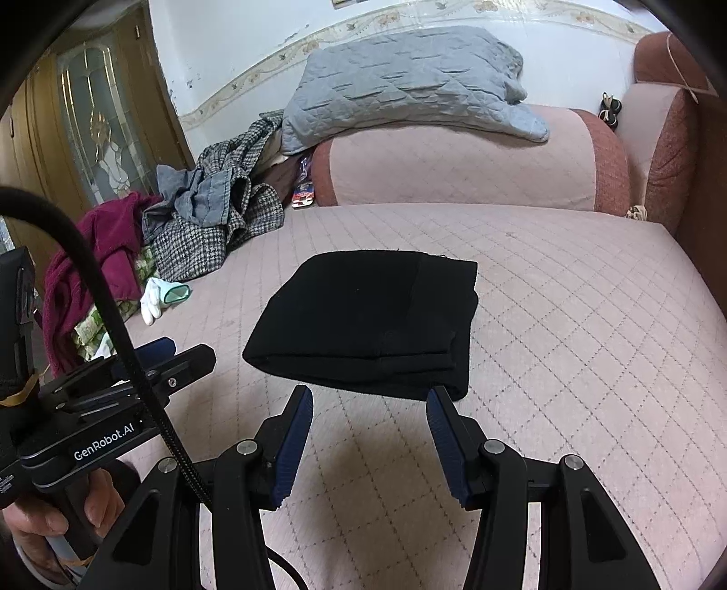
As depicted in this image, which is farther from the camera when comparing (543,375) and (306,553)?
(543,375)

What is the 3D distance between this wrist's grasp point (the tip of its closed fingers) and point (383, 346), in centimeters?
7.2

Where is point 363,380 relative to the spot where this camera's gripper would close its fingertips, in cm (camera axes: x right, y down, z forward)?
(-0.2, 0.8, 7.8)

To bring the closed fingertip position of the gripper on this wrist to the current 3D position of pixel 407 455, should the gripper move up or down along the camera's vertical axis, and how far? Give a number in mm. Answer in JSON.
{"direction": "down", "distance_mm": 58}

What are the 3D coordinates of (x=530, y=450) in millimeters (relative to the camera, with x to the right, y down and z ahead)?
(113, 89, 153)

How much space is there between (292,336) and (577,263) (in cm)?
34.6

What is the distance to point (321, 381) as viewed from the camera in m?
0.24

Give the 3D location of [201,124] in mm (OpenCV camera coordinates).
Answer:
(-789, -952, 926)

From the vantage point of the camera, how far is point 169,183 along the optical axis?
1.687 ft

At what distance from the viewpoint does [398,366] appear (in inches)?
7.54

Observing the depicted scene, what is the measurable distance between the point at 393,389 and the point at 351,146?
59.5cm

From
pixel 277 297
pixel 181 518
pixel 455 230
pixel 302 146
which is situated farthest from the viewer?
pixel 302 146

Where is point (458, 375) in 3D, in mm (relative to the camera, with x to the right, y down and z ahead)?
(66, 38, 187)

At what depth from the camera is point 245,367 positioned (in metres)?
0.28

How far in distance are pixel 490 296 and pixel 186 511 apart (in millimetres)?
302

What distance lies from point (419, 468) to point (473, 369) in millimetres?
95

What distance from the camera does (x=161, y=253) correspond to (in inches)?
20.03

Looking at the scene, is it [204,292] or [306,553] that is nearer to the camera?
[306,553]

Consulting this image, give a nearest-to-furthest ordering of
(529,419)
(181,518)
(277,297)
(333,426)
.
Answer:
(181,518) → (529,419) → (333,426) → (277,297)

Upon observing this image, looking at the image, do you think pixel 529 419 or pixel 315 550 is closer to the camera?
pixel 315 550

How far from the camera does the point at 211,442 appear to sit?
0.21 m

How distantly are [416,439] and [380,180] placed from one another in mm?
562

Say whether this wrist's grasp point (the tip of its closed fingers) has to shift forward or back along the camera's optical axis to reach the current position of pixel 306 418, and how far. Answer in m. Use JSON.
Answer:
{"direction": "back", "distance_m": 0.024}

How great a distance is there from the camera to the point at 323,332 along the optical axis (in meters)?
0.23

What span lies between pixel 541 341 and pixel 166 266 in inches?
27.44

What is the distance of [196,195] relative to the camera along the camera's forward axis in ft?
1.74

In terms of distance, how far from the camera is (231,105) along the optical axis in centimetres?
82.5
